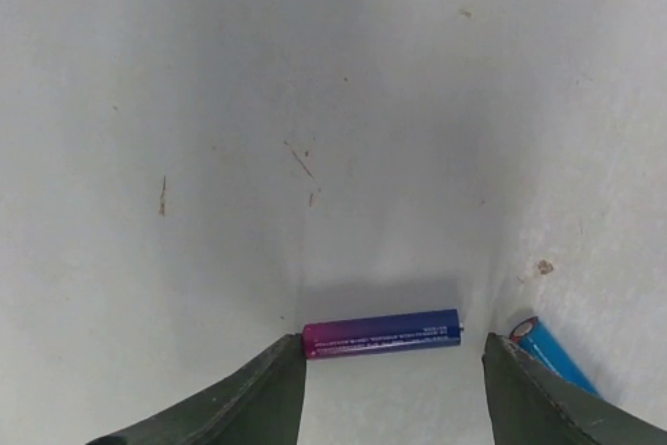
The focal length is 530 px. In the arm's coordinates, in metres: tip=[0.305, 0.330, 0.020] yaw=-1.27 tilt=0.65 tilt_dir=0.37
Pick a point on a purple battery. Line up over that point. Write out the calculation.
Purple battery: at (429, 330)
Where the gripper would land: (393, 346)
Error right in the picture: about 0.010 m
Error up in the picture: about 0.006 m
Picture right, in the arm's axes = (cos(yaw), sin(yaw)) = (cos(-1.27), sin(-1.27)) = (0.296, -0.955)
Picture up, in the arm's axes = (-sin(yaw), cos(yaw)) = (0.955, 0.296)
Move = error right * picture right + error up * picture up = 0.010 * (0.296, -0.955) + 0.006 * (0.955, 0.296) = (0.009, -0.008) m
Goal = tip + move = (0.305, 0.330) + (0.009, -0.008) = (0.314, 0.322) m
Length of the move = sqrt(0.009^2 + (-0.008)^2) = 0.012 m
Lined up before moving (within 0.02 m)? 0.012 < 0.02, so yes
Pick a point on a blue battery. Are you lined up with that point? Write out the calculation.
Blue battery: at (532, 337)
Where the gripper would land: (393, 346)
Error right in the picture: about 0.038 m
Error up in the picture: about 0.005 m
Picture right, in the arm's axes = (cos(yaw), sin(yaw)) = (cos(-1.27), sin(-1.27)) = (0.296, -0.955)
Picture up, in the arm's axes = (-sin(yaw), cos(yaw)) = (0.955, 0.296)
Move = error right * picture right + error up * picture up = 0.038 * (0.296, -0.955) + 0.005 * (0.955, 0.296) = (0.016, -0.035) m
Goal = tip + move = (0.305, 0.330) + (0.016, -0.035) = (0.321, 0.295) m
Length of the move = sqrt(0.016^2 + (-0.035)^2) = 0.038 m
Lined up (within 0.02 m)? 0.038 >= 0.02, so no
